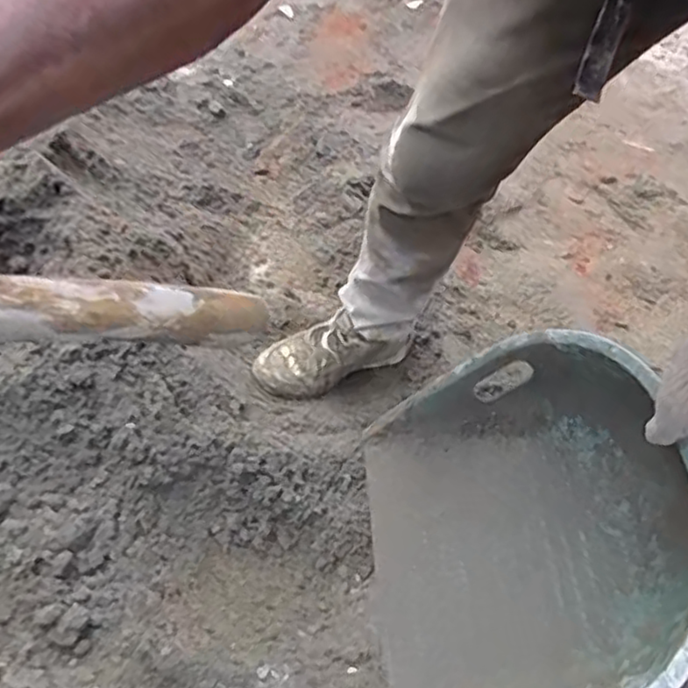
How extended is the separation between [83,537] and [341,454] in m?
0.324

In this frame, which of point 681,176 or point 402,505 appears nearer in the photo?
point 402,505

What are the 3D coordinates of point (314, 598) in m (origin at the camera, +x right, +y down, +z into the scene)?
(-0.034, 0.318, 0.855)

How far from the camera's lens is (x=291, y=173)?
4.448 feet

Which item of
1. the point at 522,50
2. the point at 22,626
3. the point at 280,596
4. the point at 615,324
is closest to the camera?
the point at 522,50

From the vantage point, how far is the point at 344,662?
0.763 meters

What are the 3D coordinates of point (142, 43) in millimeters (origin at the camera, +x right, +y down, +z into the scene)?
(-87, -134, 324)

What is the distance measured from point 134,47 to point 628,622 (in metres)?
0.684

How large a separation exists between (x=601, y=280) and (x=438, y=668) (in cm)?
76.2

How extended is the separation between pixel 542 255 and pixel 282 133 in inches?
23.25

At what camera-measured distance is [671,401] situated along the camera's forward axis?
0.547 m

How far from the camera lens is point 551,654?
703 millimetres

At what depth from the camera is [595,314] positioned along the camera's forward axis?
1156 millimetres

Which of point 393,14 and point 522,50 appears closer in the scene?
point 522,50

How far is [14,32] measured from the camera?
30.0cm

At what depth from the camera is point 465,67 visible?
57.0 centimetres

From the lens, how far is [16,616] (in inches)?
28.93

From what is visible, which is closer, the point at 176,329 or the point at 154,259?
the point at 176,329

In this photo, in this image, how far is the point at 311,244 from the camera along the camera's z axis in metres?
1.251

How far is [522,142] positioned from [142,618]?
25.02 inches

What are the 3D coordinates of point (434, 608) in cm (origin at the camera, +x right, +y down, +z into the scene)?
(10.7, 31.0, 78.0)

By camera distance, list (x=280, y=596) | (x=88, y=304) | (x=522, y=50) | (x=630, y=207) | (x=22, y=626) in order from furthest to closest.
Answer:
(x=630, y=207) → (x=280, y=596) → (x=22, y=626) → (x=522, y=50) → (x=88, y=304)

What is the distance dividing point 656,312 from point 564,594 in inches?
24.19
